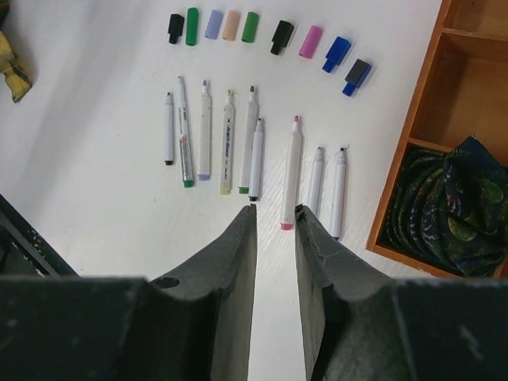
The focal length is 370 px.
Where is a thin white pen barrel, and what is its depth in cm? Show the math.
Location: (203, 172)
Edges: (204, 177), (205, 95)
Size in the image = sqrt((205 - 204)**2 + (177 - 95)**2) = 82 px
Physical size ~ 9.1 cm
Distance from the camera = focal length * physical size / size in the image = 370 * 9.1 / 82 = 41.1 cm
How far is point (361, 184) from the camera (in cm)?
33.3
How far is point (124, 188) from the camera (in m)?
0.456
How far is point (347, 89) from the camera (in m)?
0.338
